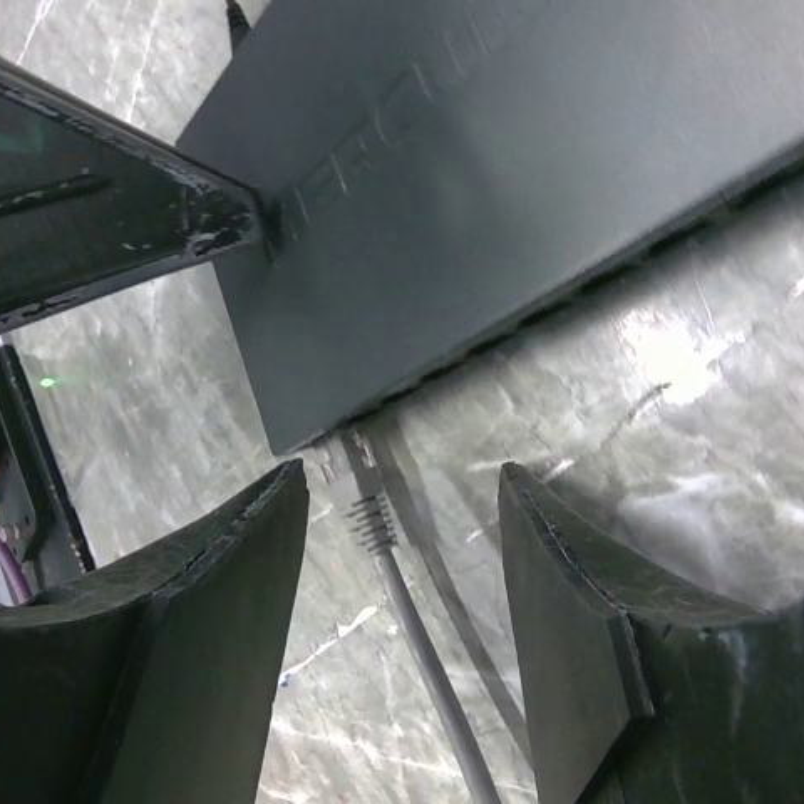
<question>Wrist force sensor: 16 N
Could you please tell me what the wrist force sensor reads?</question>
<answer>16 N</answer>
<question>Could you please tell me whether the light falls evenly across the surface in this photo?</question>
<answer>No, there is a bright, washed-out glare spot toward the right side.</answer>
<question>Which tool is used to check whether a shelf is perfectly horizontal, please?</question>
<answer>A spirit level</answer>
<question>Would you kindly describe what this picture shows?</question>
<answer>A gripper's dark jaws are open around a grey cable that runs to the edge of a black box-shaped device on a grey, marble-patterned surface.</answer>
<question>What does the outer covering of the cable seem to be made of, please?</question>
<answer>It seems to be made of flexible plastic or rubber.</answer>
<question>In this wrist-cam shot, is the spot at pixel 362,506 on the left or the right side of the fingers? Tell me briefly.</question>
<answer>left</answer>
